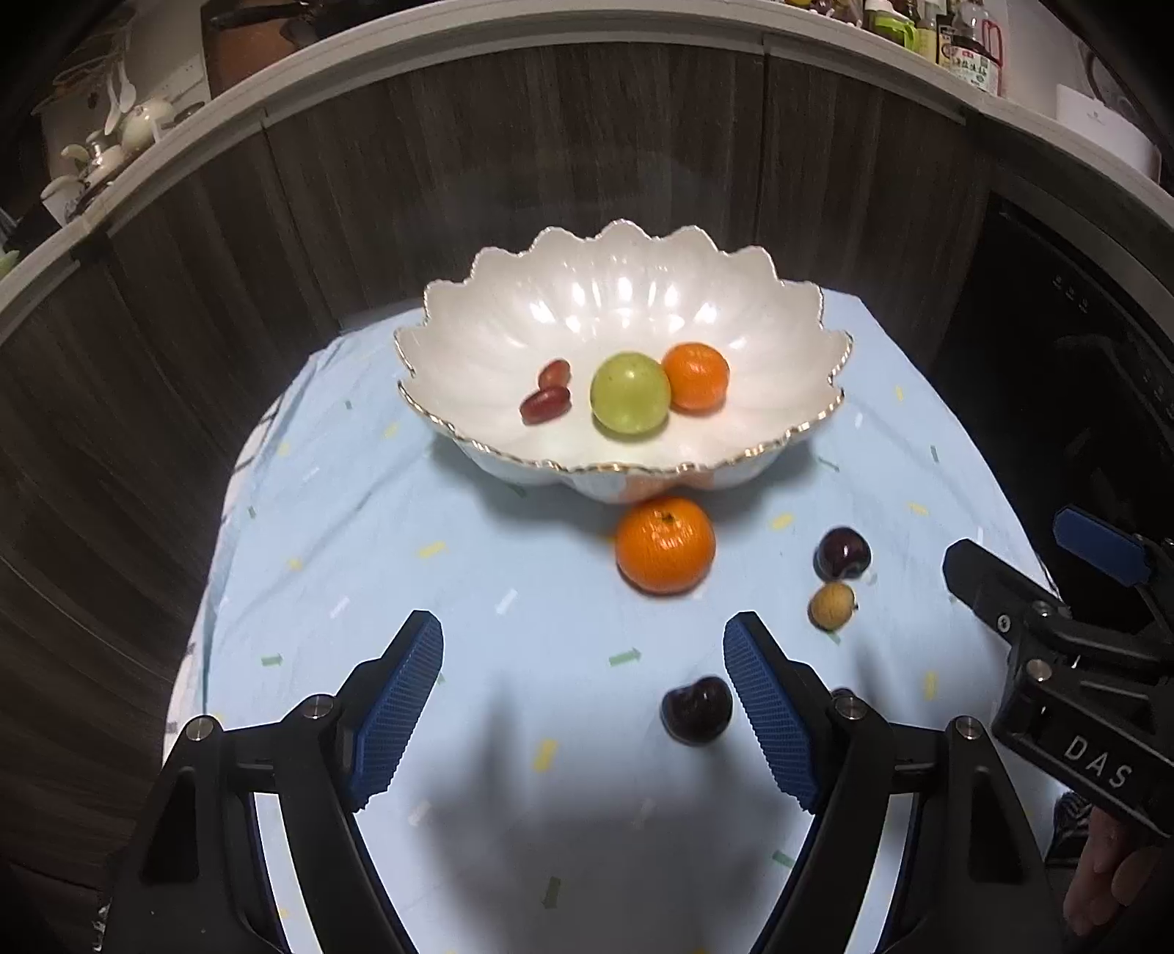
> With x counting up from the image's left edge, would assigning the small tan fruit at pixel column 831, row 604's x to the green fruit at pixel column 629, row 393 by mistake give an x that is too large or too small?
too large
> If a vertical line is drawn on the image halfway between the green fruit at pixel column 629, row 393 and the small tan fruit at pixel column 831, row 604, is the green fruit at pixel column 629, row 393 to its right or left?
left
> If you spun the picture half a turn, which of the green fruit at pixel column 629, row 393 or the small tan fruit at pixel column 831, row 604 would sit higher in the frame?
the small tan fruit
